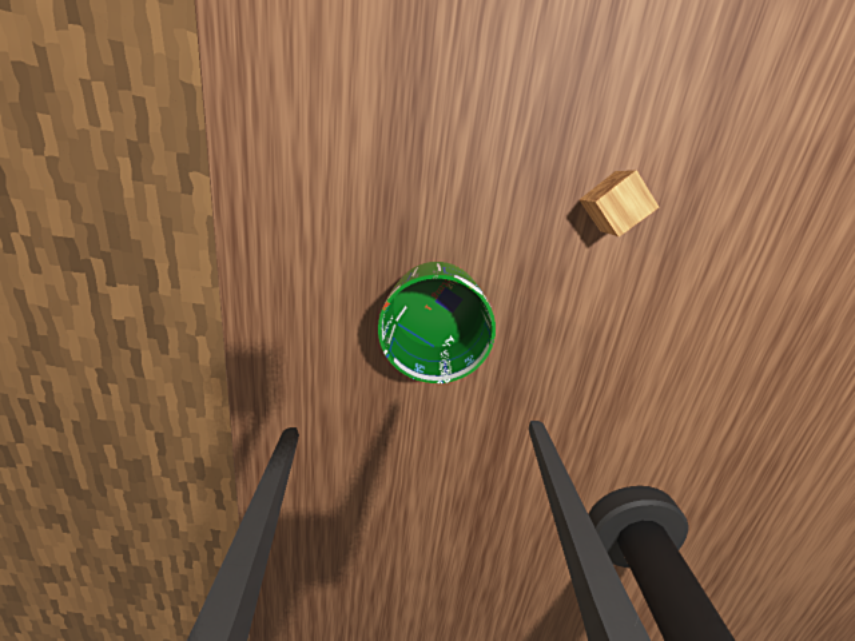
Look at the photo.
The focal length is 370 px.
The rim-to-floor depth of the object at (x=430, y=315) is 1.9 in.
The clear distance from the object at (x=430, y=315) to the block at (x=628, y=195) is 3.6 in.
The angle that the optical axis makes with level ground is 69 deg.
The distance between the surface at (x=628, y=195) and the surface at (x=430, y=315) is 6.2 in.
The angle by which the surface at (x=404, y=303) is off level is 0 deg.
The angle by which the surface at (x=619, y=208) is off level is 0 deg.
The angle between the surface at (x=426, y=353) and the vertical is 5 deg.
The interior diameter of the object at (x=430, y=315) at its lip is 2.9 in.
